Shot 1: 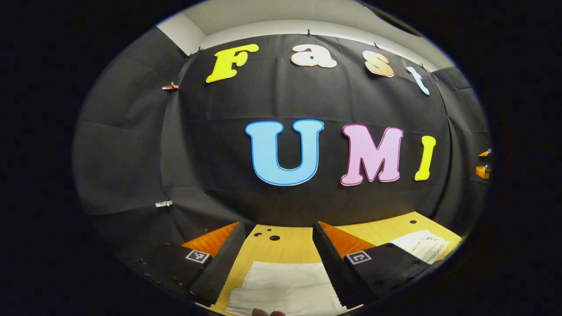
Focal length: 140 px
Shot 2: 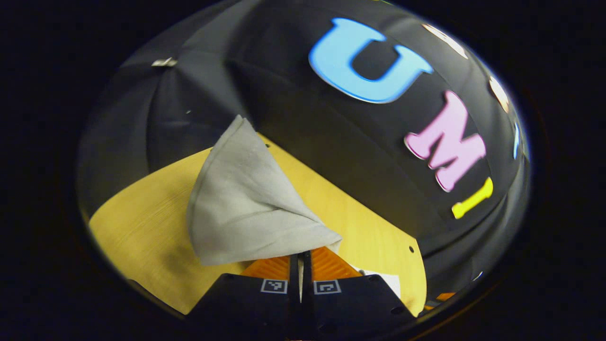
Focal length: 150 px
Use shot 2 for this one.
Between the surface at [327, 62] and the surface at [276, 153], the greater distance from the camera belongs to the surface at [276, 153].
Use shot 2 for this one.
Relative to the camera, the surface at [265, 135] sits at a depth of 62 centimeters.
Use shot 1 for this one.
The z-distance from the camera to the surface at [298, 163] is 63 centimeters.
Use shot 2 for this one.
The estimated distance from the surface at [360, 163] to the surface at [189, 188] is 53 centimeters.
